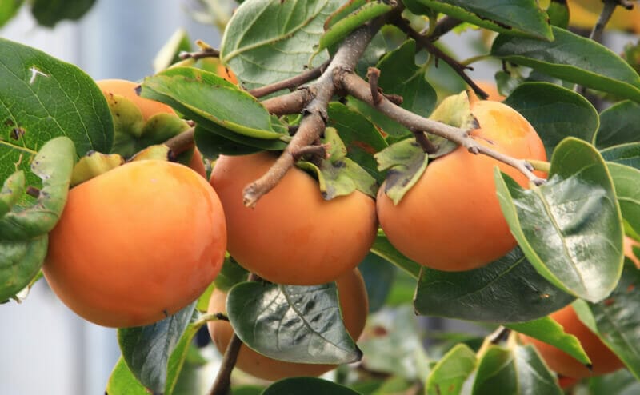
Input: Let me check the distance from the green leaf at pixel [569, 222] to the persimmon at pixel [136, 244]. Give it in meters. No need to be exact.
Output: ~0.18 meters
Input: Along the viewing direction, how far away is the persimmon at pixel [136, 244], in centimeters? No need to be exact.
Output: Looks like 51 centimeters.
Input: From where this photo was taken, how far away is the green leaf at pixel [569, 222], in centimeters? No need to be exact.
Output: 53 centimeters, roughly.
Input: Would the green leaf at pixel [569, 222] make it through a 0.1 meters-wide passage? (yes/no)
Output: yes
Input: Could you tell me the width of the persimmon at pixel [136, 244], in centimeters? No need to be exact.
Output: About 8 centimeters.
